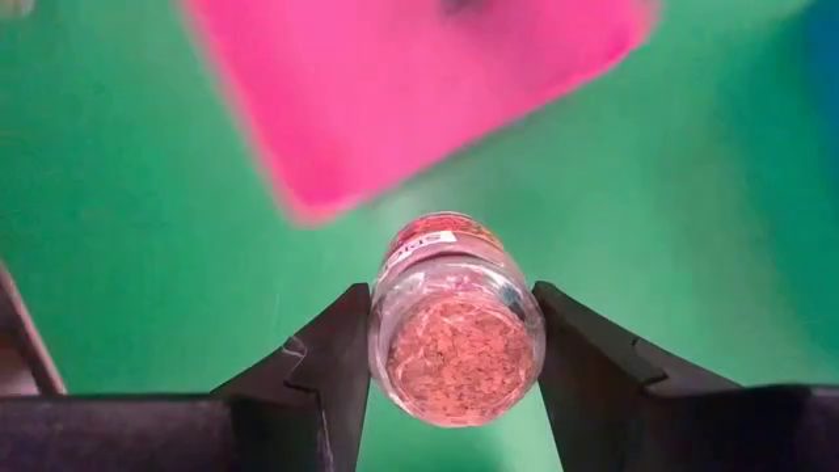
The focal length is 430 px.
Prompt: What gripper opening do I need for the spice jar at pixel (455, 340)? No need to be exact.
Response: 4 cm

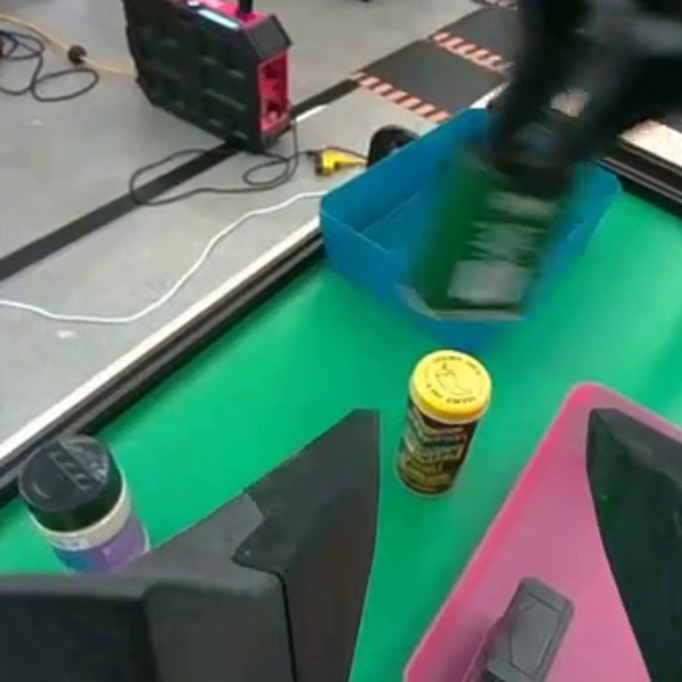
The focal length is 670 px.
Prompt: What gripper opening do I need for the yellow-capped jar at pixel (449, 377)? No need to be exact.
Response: 4 cm

